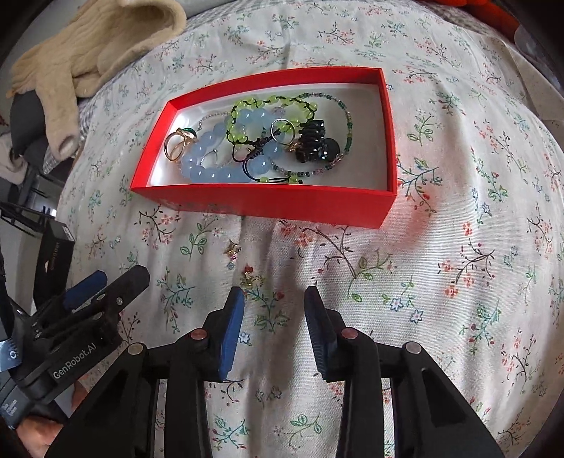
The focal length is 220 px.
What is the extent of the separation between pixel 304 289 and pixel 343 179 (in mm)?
70

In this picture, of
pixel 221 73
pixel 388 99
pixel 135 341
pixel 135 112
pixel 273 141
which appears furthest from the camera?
pixel 135 112

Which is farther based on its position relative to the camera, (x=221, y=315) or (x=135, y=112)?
(x=135, y=112)

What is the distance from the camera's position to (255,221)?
16.4 centimetres

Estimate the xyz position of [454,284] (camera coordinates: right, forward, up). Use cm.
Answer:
(11.9, 10.6, -3.1)

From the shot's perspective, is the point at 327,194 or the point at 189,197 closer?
the point at 327,194

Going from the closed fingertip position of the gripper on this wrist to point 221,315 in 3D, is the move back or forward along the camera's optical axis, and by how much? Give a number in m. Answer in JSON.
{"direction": "back", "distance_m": 0.040}

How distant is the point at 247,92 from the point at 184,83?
241 millimetres

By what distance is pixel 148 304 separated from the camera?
0.571 ft

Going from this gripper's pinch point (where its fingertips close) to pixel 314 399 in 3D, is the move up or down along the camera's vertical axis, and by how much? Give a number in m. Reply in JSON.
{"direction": "down", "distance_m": 0.067}

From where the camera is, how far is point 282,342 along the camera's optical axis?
0.131 meters

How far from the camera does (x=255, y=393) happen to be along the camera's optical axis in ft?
0.410

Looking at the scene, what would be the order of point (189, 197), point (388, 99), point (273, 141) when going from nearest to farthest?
point (388, 99)
point (273, 141)
point (189, 197)

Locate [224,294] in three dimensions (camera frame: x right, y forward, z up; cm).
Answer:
(-3.9, 15.7, -4.2)

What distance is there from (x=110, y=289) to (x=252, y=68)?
0.304 metres

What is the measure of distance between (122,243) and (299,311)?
19.8 centimetres

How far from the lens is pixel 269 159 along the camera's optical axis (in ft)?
0.401

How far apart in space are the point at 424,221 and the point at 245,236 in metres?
0.131

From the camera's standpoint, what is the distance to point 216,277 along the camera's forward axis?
0.162 metres

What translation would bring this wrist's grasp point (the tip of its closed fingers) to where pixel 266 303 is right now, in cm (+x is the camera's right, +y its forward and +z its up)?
(-0.8, 1.7, -0.9)

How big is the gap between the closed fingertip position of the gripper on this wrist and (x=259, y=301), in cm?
2.4

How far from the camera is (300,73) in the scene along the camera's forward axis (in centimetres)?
11.5

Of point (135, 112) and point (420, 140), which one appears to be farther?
point (135, 112)

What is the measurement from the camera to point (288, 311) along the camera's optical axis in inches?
5.33

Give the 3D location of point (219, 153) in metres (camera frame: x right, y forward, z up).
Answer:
(-0.040, 0.143, 0.061)

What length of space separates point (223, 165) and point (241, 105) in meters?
0.046

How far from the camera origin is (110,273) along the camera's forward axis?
0.193 meters
